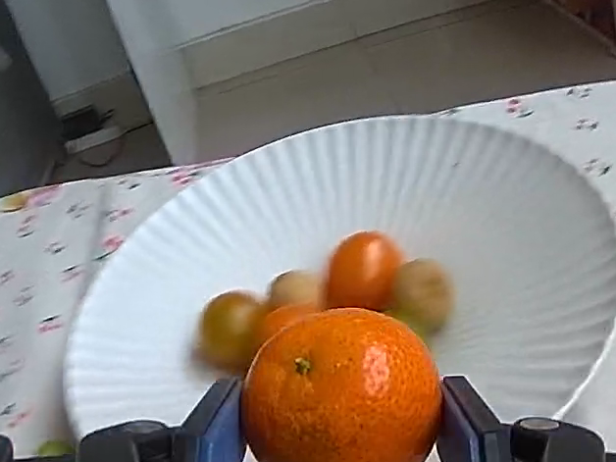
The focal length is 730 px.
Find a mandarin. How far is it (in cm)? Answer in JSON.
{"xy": [342, 397], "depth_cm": 12.1}
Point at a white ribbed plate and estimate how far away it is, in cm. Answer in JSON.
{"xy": [528, 242], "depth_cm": 27.4}
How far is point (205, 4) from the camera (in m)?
1.306
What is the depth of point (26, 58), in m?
1.150
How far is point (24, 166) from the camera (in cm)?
104.9
